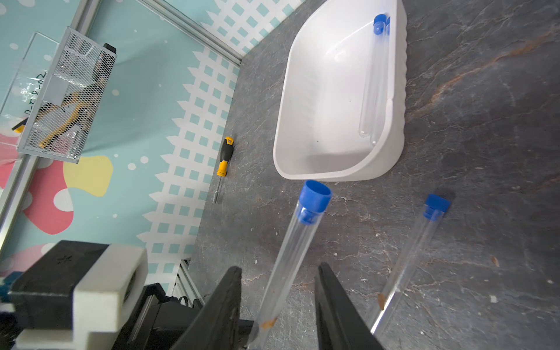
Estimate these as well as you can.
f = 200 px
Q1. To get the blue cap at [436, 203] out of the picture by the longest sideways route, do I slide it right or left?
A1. Left.

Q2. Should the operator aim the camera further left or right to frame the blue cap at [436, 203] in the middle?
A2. Right.

